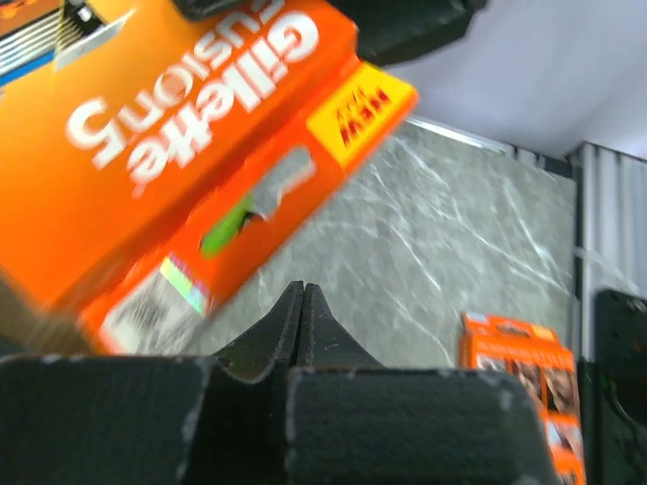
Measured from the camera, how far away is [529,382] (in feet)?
1.14

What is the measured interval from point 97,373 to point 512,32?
471mm

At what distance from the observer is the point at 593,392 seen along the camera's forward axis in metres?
0.38

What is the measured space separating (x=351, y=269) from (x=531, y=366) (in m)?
0.18

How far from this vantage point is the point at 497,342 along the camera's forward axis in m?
0.36

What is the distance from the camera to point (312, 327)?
98mm

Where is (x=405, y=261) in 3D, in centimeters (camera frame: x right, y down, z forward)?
(8.5, 1.6, 40.1)

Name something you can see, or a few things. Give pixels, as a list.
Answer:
- flat orange Gillette card (191, 121)

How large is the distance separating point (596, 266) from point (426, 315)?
20.9cm

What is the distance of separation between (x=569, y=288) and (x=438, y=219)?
157 millimetres

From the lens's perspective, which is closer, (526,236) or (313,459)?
(313,459)

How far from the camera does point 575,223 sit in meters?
0.45

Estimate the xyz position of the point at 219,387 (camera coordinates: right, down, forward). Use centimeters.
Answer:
(-1.0, 1.4, 4.0)

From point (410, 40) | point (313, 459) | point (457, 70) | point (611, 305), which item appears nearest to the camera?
point (313, 459)

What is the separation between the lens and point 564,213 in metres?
0.45

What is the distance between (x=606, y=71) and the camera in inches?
15.90

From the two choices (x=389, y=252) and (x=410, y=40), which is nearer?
(x=410, y=40)

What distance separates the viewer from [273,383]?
0.04m
